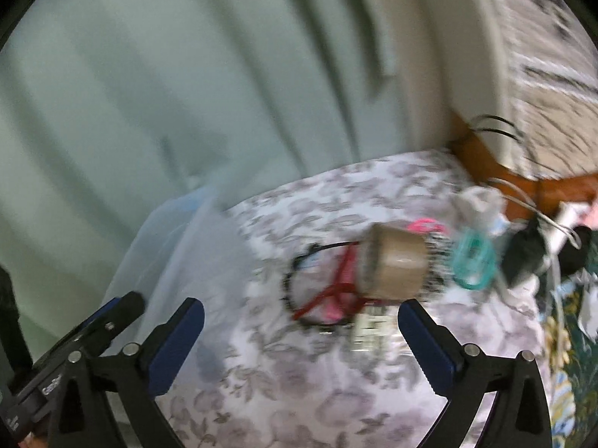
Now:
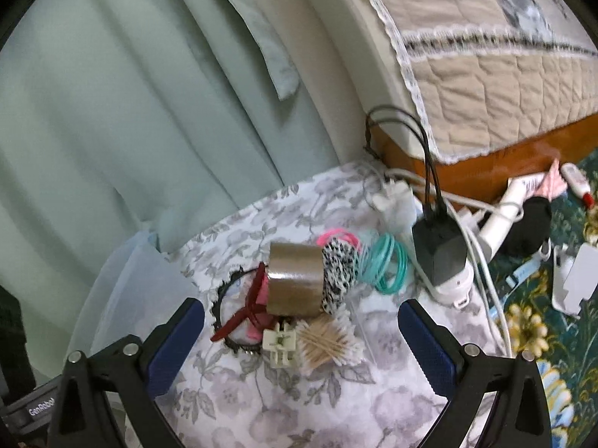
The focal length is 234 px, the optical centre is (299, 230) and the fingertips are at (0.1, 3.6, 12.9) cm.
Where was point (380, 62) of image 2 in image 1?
[496, 74]
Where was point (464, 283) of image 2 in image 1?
[530, 291]
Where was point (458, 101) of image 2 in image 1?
[549, 129]
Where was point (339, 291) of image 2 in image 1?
[442, 283]
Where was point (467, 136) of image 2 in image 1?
[546, 160]
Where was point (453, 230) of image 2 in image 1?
[541, 245]
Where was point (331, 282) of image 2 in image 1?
[436, 273]
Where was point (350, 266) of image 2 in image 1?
[447, 259]
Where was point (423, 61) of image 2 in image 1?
[534, 87]
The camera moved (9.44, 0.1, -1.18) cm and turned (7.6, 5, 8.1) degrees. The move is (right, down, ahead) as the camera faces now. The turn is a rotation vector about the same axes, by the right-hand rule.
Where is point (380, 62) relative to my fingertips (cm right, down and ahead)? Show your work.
Match in image 1: (496, 74)
Lens distortion: too large to triangulate
Estimated depth ≈ 19.0 cm
Right of the camera ≈ 8.7 cm
Down from the camera ≈ -17.9 cm
From the fingertips = (right, down, depth) − fingertips = (8.7, -17.9, 19.0) − (0.1, 3.6, 12.9) = (8.6, -21.5, 6.1) cm
Between the fingers? no
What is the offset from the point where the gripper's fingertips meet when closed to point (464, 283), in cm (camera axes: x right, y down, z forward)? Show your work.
Match in image 1: (530, 291)
Lens distortion: too large to triangulate
Estimated depth ≈ 18.6 cm
Right of the camera ≈ 16.5 cm
Down from the camera ≈ 5.3 cm
From the fingertips = (right, down, depth) − fingertips = (16.5, 5.3, 18.6) − (0.1, 3.6, 12.9) = (16.4, 1.7, 5.7) cm
Between the fingers? no
